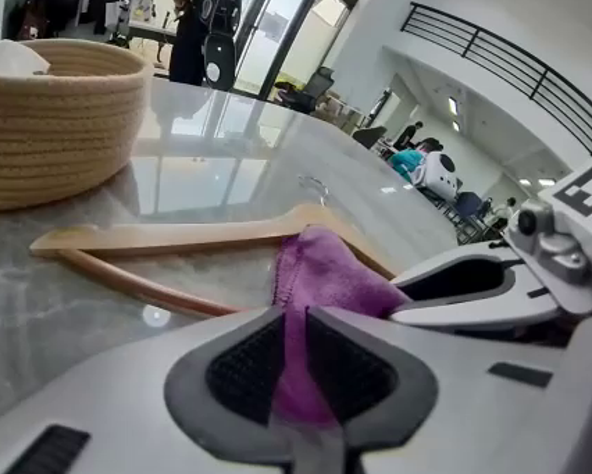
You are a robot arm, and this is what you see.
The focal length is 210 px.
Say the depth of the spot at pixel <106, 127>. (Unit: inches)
About 4 in

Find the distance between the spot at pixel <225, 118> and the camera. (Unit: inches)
About 13 in

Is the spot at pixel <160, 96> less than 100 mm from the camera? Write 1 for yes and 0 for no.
0

